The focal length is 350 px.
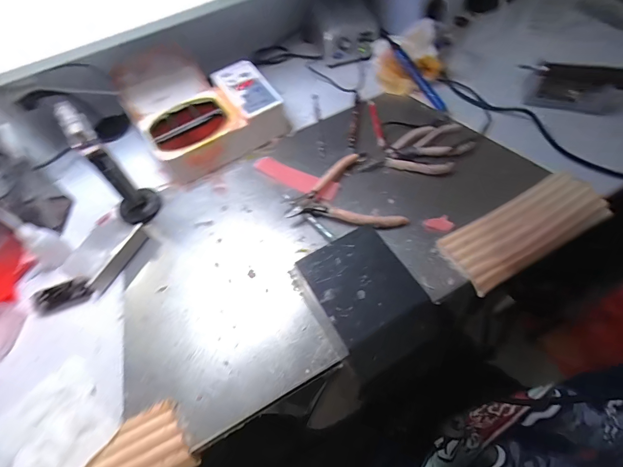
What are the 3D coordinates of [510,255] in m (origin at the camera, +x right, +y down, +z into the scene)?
(0.229, 0.026, 0.397)

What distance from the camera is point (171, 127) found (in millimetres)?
507

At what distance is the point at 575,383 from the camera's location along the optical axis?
1.141 feet

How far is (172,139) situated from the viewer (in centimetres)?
49.7

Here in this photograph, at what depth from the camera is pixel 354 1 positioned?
0.615m

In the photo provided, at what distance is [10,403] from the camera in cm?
35.5

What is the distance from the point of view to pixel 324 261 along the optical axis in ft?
1.034

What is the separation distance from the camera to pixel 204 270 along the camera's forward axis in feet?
1.363

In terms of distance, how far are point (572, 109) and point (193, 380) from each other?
24.96 inches

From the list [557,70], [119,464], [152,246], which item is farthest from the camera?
[557,70]

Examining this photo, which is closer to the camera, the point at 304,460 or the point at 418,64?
the point at 304,460

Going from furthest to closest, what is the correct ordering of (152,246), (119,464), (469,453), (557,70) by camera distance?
(557,70) > (152,246) > (469,453) > (119,464)

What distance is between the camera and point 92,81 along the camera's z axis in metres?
0.538

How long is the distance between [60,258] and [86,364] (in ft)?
0.498

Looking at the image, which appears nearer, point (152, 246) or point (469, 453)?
point (469, 453)

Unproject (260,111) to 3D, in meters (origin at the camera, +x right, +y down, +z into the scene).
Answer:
(-0.072, -0.173, 0.489)

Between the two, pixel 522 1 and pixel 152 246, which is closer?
pixel 152 246

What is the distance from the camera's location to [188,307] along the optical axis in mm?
394

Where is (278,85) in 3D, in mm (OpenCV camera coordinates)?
(-58, -261, 606)

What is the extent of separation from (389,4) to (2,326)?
0.784 meters

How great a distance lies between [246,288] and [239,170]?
7.40 inches

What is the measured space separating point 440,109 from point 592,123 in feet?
0.695

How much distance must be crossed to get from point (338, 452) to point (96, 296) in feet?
1.218
